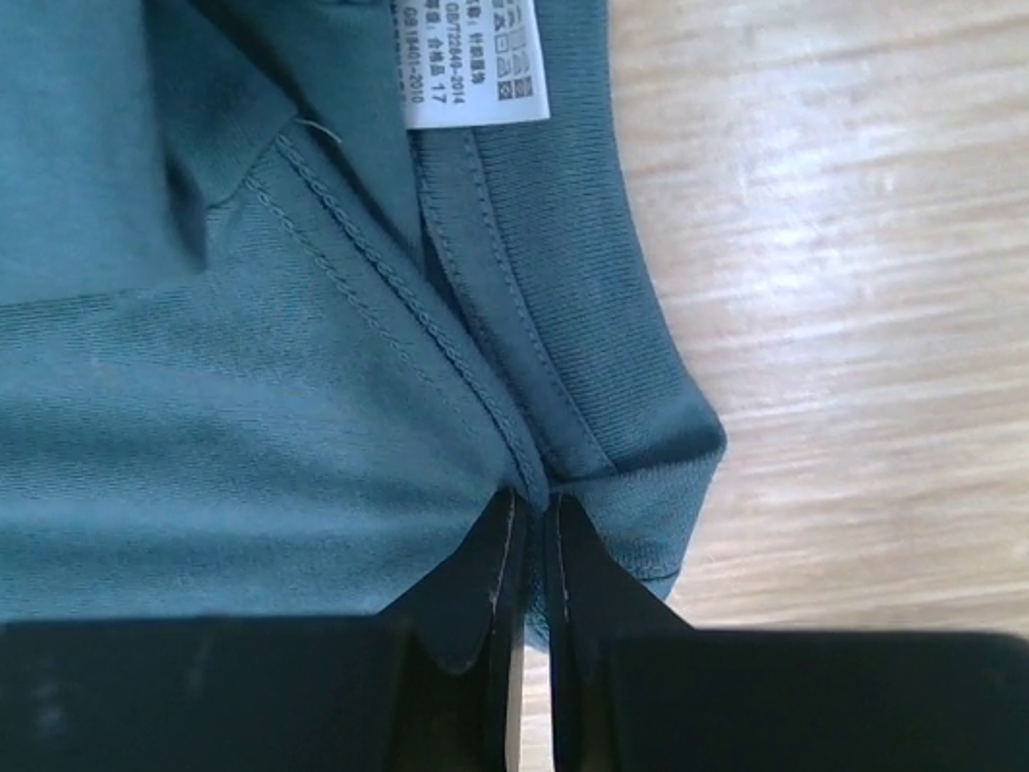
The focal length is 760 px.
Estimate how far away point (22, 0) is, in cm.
8.9
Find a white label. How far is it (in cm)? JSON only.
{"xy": [463, 10], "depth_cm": 10.3}
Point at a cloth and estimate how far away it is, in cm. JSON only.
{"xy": [258, 333], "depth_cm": 12.6}
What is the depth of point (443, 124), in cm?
11.0
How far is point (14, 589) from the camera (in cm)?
15.4
